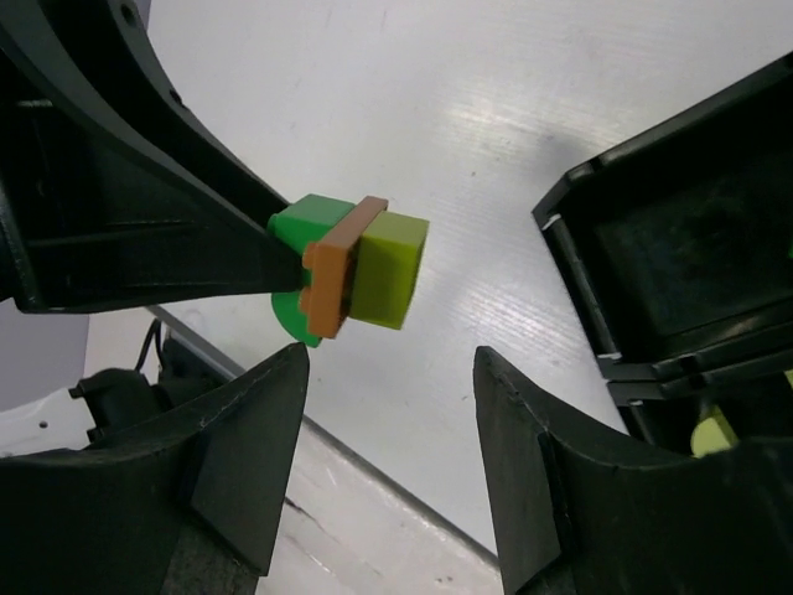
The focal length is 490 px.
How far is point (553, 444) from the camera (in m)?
0.07
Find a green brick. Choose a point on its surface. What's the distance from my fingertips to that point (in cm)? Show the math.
Where the fingertips would meet: pixel (388, 355), depth ≈ 14.9 cm
Green brick: pixel (392, 242), depth ≈ 15.7 cm
Forward = object depth - fingertip depth = 15.7 - 14.9 = 0.8 cm
Right of the fingertips ≈ 0.1 cm
Down from the fingertips ≈ -3.5 cm
Total distance = √(forward² + right² + down²) = √(0.8² + 0.1² + (-3.5)²) = 3.6 cm
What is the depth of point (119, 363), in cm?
69.7
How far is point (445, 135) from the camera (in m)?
0.39
